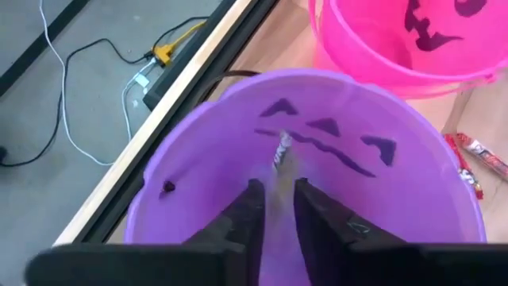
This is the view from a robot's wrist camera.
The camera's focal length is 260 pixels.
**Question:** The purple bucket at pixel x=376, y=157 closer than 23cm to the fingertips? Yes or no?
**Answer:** yes

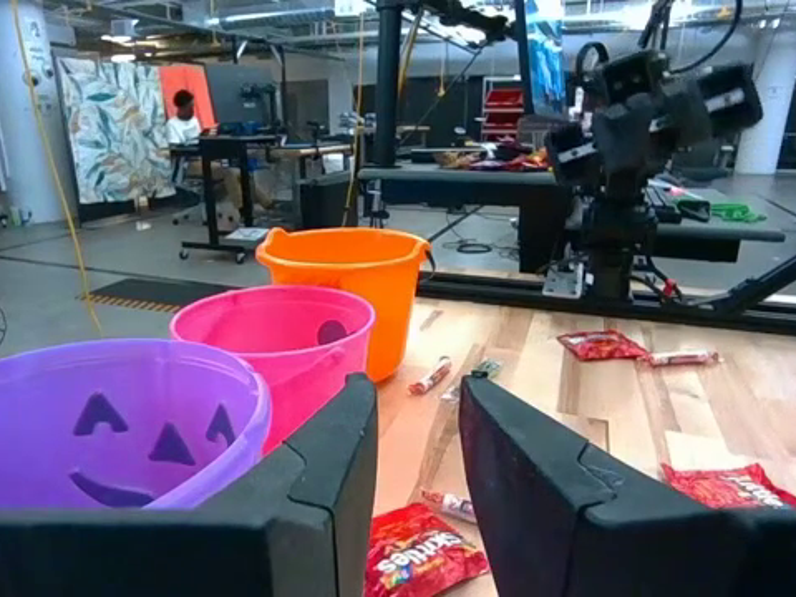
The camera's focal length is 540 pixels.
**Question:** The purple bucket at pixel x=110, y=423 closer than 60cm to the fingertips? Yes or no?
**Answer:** yes

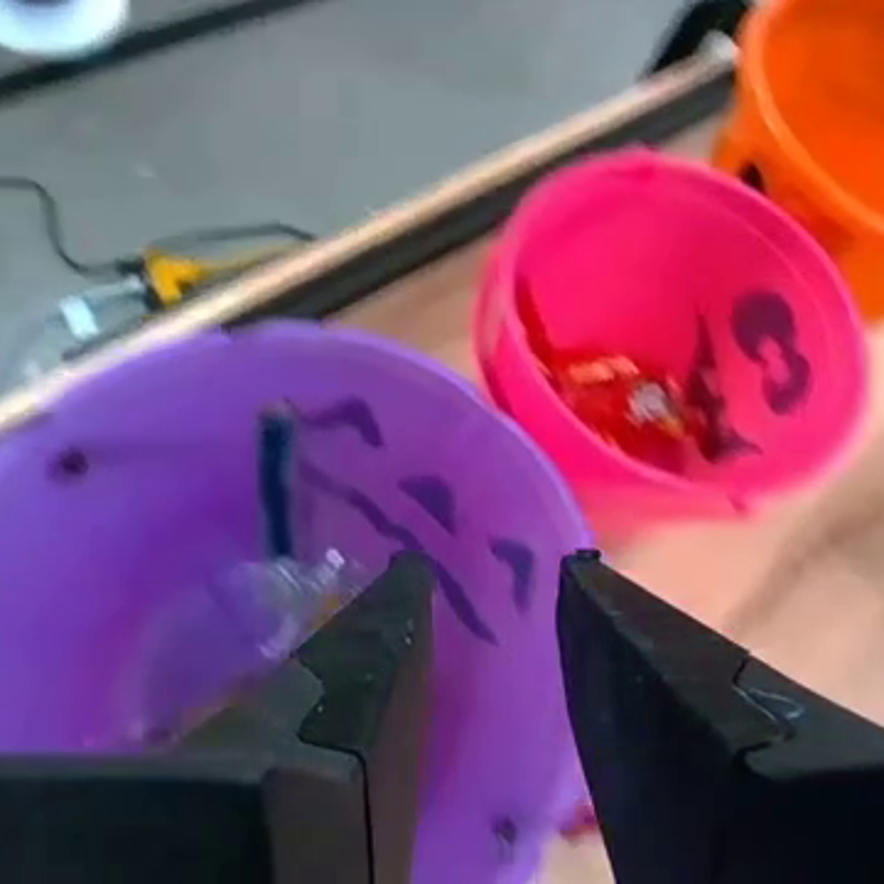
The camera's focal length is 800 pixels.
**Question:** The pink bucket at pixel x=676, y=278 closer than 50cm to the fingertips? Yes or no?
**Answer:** yes

